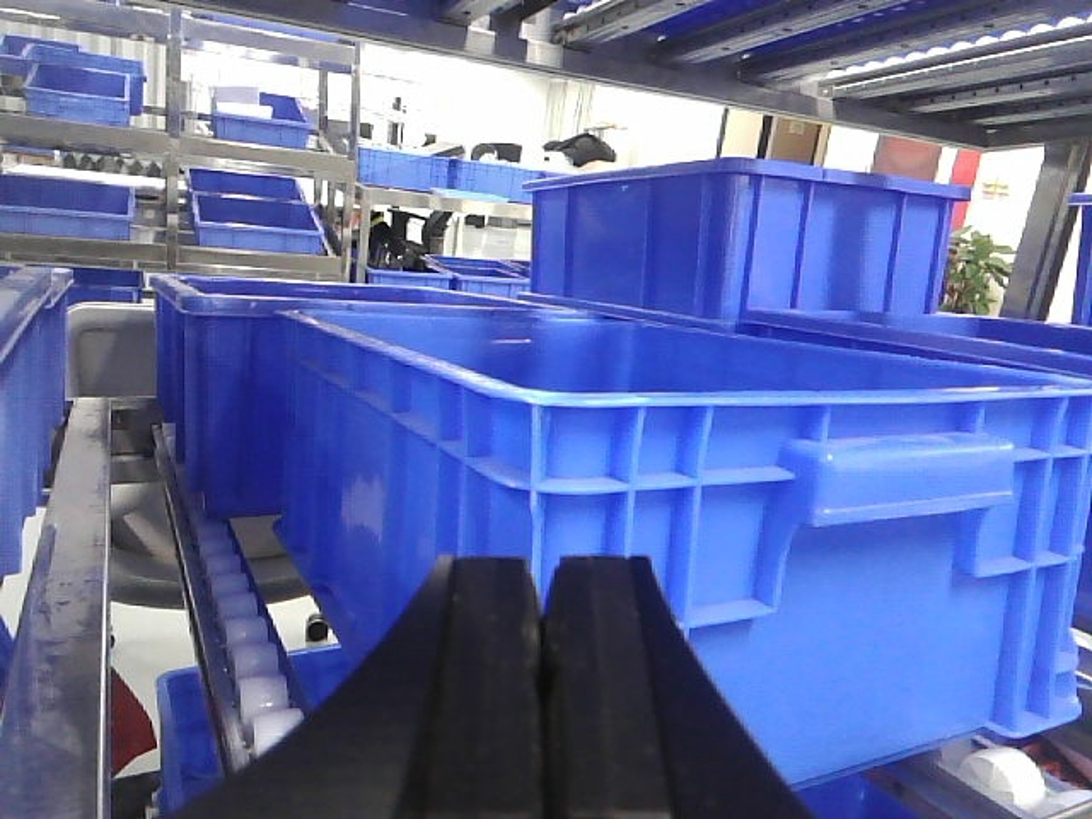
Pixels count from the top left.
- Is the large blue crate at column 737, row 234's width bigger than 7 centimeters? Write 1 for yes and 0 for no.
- 1
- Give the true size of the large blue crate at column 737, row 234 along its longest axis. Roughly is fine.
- 52 centimeters
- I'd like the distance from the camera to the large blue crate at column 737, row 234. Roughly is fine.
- 85 centimeters
